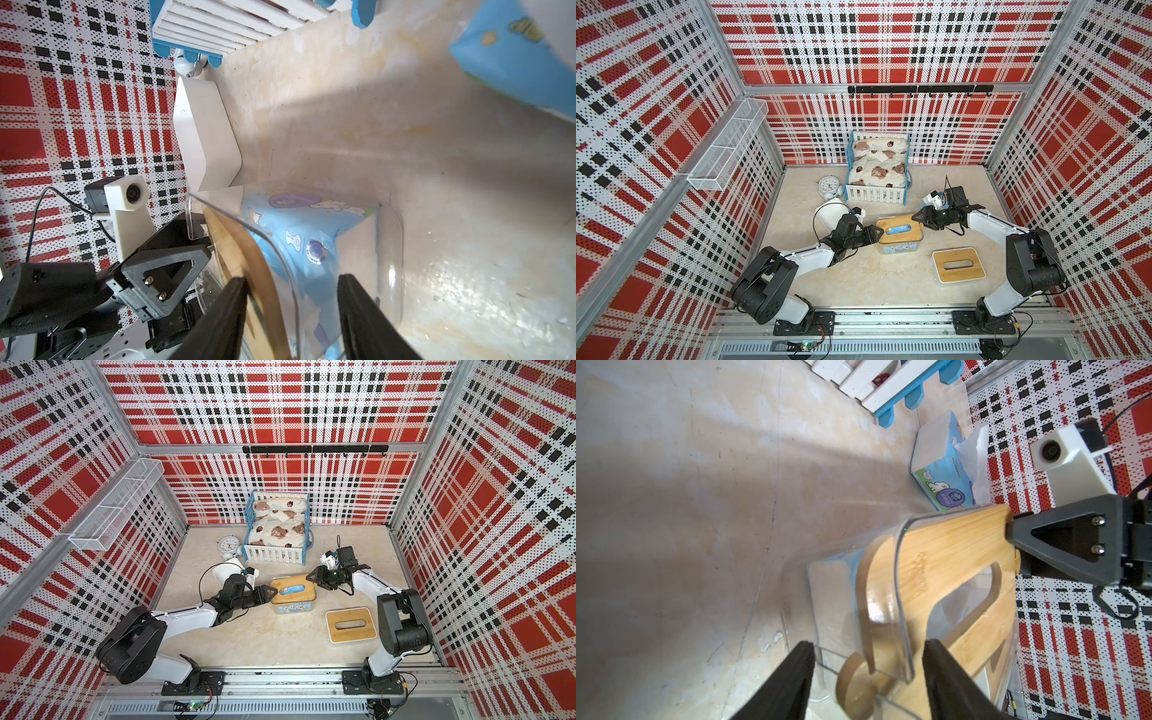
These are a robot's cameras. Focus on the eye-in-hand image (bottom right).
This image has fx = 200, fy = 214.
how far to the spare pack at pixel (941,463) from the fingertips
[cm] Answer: around 24.0 cm
